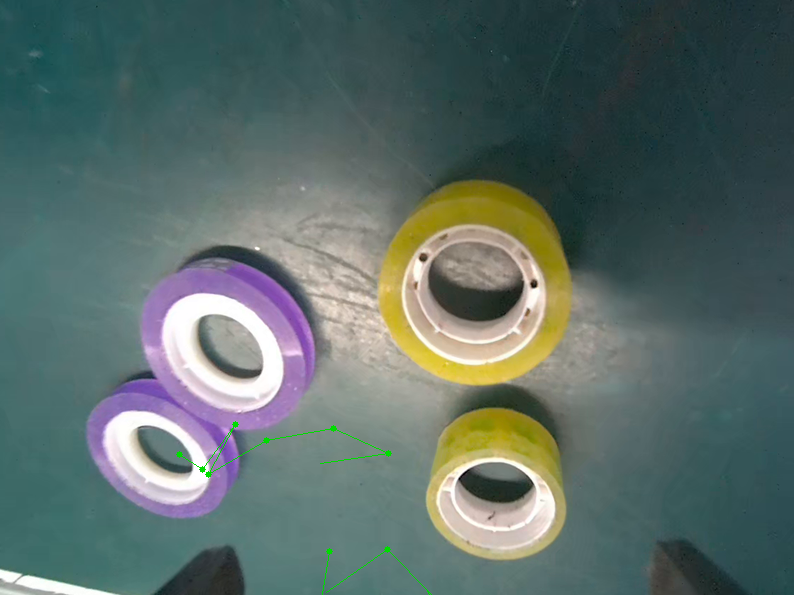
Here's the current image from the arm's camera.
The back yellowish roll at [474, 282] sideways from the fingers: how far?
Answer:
right: 1.0 centimeters
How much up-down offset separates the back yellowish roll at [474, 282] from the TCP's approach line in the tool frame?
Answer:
up: 3.5 centimeters
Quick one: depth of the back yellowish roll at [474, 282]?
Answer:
13.8 centimeters
